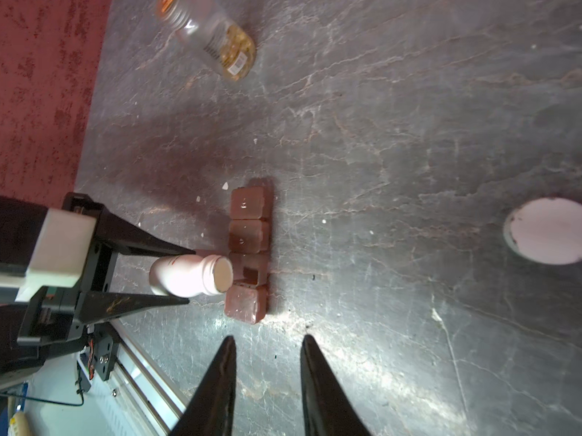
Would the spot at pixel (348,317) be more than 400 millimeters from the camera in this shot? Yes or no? no
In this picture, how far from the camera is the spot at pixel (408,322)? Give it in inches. In camera coordinates, the spot at pixel (408,322) has a depth of 7.0 inches.
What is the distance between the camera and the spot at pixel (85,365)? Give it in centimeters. The camera sees the spot at pixel (85,365) at a depth of 40.5 centimeters.
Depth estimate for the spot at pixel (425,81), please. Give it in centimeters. The spot at pixel (425,81) sits 18.4 centimeters from the camera.
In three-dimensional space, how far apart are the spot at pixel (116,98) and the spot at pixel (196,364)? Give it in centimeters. Measured point to point, the spot at pixel (116,98) and the spot at pixel (196,364) are 48.9 centimeters apart.
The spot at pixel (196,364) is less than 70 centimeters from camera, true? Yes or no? yes
